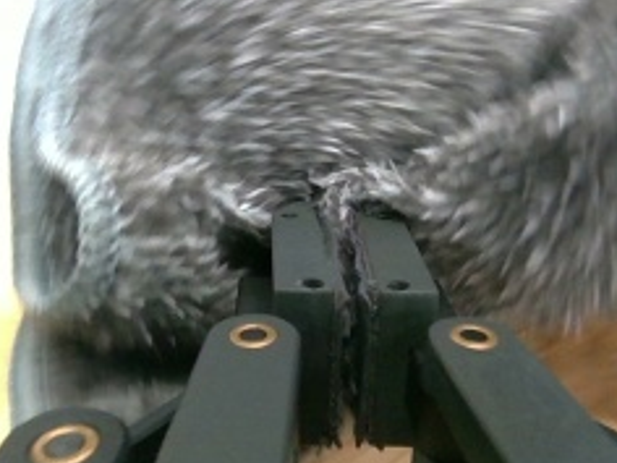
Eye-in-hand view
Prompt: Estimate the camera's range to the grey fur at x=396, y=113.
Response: 12.6 cm

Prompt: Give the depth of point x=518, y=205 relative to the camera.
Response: 12.1 cm

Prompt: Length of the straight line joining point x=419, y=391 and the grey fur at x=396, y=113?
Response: 6.6 cm

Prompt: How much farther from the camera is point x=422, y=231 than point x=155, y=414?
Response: 4.5 cm

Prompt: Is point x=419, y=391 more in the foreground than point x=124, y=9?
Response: yep

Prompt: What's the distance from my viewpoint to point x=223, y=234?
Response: 12.1 cm

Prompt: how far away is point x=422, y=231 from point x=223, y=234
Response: 4.1 cm

